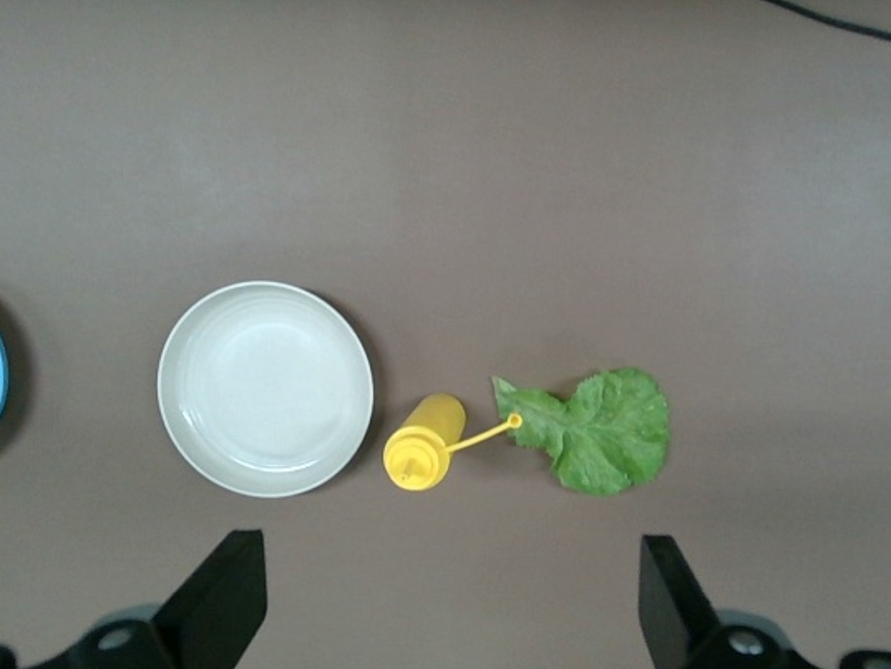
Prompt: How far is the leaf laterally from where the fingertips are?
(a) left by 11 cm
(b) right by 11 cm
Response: (b) right by 11 cm

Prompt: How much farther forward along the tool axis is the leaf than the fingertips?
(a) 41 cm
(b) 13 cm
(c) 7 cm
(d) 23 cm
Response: (a) 41 cm

